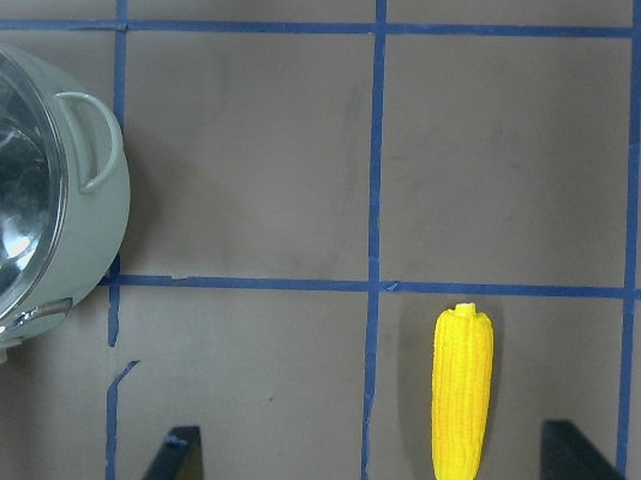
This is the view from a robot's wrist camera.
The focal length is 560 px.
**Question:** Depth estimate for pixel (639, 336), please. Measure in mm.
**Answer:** Pixel (639, 336) sits about 508 mm away.

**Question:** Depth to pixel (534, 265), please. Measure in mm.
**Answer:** Roughly 510 mm from the viewpoint.

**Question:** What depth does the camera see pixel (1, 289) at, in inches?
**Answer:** Approximately 18.0 in.

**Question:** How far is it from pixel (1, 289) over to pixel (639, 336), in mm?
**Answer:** Approximately 558 mm.

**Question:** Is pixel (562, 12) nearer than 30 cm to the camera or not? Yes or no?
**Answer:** no

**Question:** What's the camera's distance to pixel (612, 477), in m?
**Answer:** I'd estimate 0.115 m.

